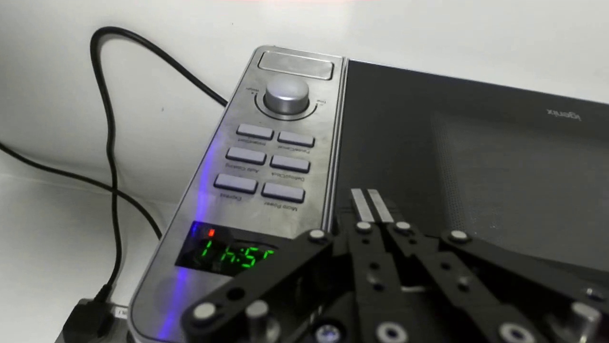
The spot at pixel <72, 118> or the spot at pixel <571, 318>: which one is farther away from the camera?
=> the spot at pixel <72, 118>
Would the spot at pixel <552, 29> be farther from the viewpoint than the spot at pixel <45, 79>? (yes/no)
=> no
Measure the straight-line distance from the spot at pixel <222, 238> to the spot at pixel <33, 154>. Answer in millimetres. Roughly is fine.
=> approximately 484 millimeters
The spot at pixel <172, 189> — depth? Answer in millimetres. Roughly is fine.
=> approximately 494 millimeters
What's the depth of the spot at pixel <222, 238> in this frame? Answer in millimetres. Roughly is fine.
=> approximately 161 millimeters
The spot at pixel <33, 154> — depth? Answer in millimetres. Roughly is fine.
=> approximately 479 millimeters
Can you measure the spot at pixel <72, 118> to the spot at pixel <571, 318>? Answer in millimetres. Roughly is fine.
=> approximately 499 millimeters
